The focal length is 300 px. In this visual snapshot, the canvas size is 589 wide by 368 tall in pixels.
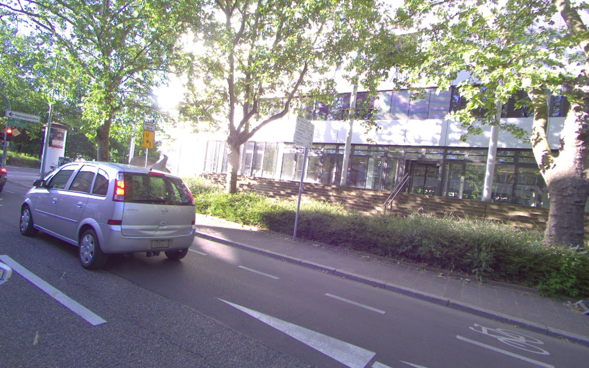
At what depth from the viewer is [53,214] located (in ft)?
17.0

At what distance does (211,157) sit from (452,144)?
73.7ft

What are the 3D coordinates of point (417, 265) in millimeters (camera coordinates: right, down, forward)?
(3013, 1738, 7507)

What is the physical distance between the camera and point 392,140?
20798 millimetres

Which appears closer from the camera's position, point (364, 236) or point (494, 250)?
point (494, 250)

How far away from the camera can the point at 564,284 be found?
6083 millimetres

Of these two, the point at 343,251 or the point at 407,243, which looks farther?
the point at 343,251

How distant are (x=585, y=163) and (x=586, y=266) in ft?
6.99

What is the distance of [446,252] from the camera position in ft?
23.7

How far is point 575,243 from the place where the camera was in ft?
21.5

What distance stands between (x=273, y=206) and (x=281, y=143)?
16.5m

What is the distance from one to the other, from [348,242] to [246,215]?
3.80 meters

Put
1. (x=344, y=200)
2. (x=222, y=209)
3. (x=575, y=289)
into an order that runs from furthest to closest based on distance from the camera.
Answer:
(x=344, y=200)
(x=222, y=209)
(x=575, y=289)

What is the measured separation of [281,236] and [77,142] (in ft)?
154

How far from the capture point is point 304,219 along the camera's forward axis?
9.61 meters

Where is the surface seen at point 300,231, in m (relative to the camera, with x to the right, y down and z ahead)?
(0.16, 1.19, 9.51)

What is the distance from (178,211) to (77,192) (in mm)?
1726

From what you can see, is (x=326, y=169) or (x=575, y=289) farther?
(x=326, y=169)

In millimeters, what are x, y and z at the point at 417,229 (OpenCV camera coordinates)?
(3136, 916, 7797)

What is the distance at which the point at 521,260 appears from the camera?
647cm

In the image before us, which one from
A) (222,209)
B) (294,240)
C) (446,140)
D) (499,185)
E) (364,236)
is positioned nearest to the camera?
(364,236)

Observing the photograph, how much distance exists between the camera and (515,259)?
21.6 feet

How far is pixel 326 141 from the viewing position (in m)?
23.5
